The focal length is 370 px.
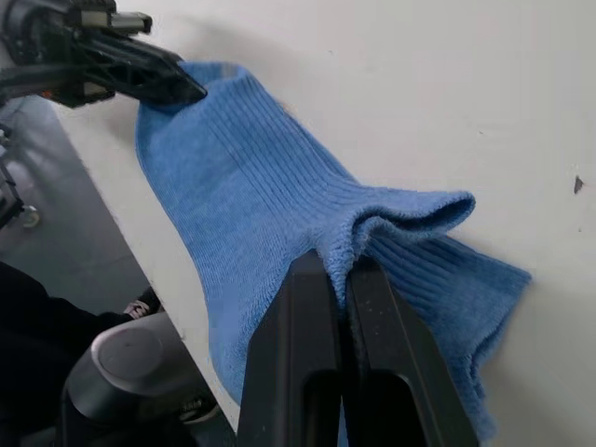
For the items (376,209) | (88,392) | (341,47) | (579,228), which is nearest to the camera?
(376,209)

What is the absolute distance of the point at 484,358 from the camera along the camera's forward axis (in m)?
0.122

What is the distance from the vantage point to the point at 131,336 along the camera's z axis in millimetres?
354

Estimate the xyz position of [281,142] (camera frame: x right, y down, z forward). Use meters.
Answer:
(-0.009, -0.040, 0.188)

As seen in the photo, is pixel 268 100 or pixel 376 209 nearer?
pixel 376 209

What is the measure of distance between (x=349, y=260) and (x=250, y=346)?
2.7cm

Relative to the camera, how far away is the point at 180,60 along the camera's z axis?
0.213 m

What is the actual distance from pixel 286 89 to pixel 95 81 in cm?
11.1

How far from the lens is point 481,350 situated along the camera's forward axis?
0.405 feet

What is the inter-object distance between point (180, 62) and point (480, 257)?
18.8 centimetres

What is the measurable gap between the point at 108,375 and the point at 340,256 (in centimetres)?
33.7

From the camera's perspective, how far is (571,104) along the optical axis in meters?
0.150

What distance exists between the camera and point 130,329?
0.360 meters

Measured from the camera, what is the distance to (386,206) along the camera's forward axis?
0.094 meters

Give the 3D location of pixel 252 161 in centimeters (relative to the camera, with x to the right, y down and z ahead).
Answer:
(-2.4, -3.1, 18.8)

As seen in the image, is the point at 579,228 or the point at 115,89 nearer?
the point at 579,228

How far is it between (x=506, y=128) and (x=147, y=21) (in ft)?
0.766

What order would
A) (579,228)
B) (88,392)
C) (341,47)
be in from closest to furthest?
(579,228)
(341,47)
(88,392)

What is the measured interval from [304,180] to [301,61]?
0.093 metres

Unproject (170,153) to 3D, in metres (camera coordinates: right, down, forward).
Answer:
(-0.073, -0.039, 0.207)

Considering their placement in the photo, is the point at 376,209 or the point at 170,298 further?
the point at 170,298

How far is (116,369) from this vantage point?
0.333 meters

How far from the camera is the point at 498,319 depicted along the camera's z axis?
0.412ft
